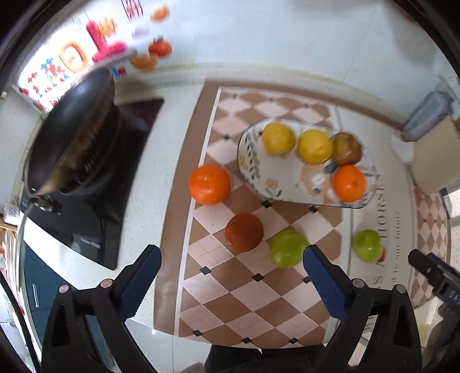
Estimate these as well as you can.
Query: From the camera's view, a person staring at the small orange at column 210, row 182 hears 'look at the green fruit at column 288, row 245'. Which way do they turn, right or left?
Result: Right.
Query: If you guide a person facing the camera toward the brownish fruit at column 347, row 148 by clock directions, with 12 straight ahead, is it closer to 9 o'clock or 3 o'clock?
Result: 9 o'clock.
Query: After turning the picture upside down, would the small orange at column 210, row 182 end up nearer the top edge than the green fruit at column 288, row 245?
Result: No.
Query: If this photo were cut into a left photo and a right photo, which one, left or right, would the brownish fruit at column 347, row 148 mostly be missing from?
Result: Left.
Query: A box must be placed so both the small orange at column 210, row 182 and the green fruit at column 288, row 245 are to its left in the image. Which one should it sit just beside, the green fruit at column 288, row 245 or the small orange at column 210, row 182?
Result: The green fruit.
